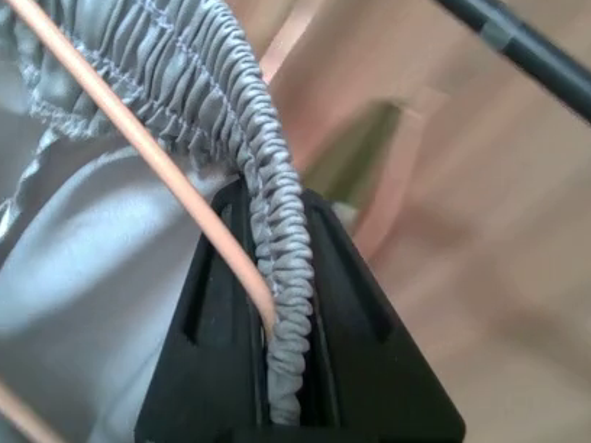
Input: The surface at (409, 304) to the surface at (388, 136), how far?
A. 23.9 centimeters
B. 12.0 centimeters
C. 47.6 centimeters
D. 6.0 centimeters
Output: A. 23.9 centimeters
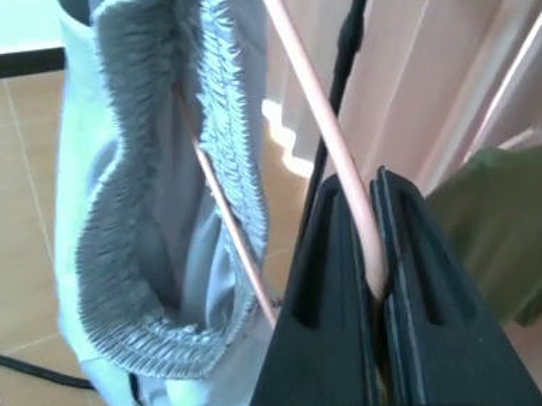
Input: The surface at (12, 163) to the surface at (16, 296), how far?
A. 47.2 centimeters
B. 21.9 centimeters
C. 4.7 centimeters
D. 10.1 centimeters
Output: A. 47.2 centimeters
